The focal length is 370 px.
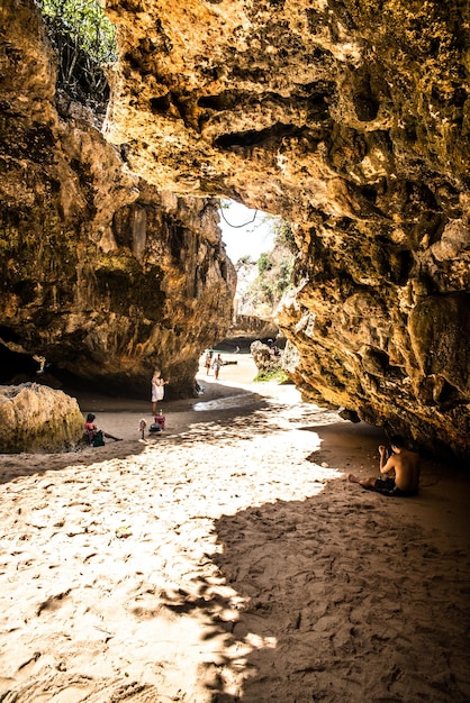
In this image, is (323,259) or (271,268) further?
(271,268)

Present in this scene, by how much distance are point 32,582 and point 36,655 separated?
101cm

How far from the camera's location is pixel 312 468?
781cm

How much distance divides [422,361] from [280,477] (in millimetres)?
3586

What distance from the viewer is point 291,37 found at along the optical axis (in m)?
3.47

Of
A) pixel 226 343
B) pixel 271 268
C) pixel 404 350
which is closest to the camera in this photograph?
pixel 404 350

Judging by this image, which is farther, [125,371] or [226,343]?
[226,343]

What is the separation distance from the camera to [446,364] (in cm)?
479

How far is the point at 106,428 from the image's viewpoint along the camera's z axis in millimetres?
11883

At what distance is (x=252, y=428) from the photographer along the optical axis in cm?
1183

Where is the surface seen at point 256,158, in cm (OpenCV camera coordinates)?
(31, -269, 511)

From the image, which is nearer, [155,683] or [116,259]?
[155,683]

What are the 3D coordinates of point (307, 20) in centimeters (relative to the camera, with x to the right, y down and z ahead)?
(63, -287, 317)

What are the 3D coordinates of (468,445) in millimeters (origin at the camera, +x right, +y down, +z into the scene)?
(4410, 1775, 6922)

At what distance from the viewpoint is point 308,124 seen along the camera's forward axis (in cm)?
443

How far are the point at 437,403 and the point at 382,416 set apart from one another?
3107 mm

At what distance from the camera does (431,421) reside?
7.35 meters

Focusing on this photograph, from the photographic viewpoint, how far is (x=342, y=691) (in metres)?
2.69

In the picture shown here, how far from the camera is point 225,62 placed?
3863 mm

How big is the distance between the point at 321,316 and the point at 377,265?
2261mm

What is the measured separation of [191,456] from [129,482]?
2.03 meters

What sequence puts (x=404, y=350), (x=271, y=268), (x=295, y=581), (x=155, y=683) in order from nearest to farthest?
(x=155, y=683) < (x=295, y=581) < (x=404, y=350) < (x=271, y=268)

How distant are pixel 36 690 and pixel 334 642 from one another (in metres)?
2.33
